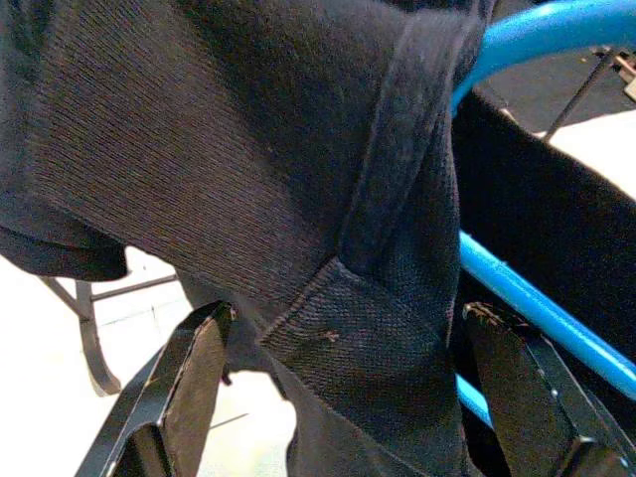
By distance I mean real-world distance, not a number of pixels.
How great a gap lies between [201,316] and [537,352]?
7.0cm

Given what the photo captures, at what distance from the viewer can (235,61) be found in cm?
7.4

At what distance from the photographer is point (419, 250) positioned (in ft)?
0.267

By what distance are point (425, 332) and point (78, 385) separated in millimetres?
891

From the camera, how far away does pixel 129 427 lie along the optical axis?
0.065m

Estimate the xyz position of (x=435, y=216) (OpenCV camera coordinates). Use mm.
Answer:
(22, -4, 78)

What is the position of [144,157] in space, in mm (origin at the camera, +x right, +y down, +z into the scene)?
(-34, -15, 77)

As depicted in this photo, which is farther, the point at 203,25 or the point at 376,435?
the point at 376,435

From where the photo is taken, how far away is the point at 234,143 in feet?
0.255

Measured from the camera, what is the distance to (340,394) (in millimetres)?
89

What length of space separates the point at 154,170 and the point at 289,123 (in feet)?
0.091

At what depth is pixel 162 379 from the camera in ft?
0.244

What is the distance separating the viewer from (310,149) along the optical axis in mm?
76

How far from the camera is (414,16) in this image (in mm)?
70

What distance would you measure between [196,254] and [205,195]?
0.012m

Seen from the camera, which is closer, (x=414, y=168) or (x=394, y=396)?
(x=414, y=168)

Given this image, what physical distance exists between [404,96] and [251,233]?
38 mm

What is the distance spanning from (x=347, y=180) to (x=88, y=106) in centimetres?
5.0

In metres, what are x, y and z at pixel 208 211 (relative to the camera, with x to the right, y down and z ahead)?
(-0.022, -0.005, 0.079)

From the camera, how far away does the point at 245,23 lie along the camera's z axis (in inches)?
2.81
